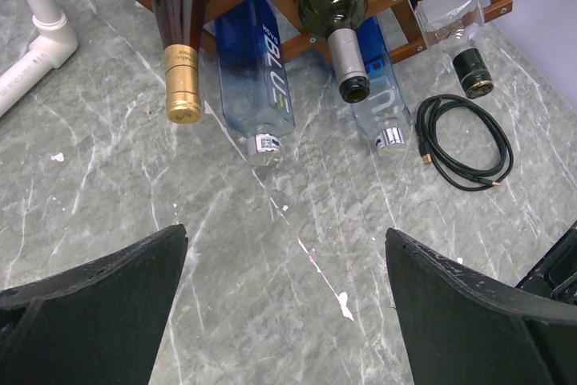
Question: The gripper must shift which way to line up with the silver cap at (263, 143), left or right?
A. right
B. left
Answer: B.

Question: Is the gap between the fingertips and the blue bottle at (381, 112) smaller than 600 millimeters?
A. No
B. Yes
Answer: B.

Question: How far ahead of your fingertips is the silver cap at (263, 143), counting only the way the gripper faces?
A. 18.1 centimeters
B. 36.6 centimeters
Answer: A.

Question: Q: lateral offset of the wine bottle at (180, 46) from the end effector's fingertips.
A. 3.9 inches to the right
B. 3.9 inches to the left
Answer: B.

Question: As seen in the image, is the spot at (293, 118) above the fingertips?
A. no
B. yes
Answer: B.

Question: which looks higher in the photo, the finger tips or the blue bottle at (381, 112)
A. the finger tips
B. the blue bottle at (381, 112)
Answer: B.

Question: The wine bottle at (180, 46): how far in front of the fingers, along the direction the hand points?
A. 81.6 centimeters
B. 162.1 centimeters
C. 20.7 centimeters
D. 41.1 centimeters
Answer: C.

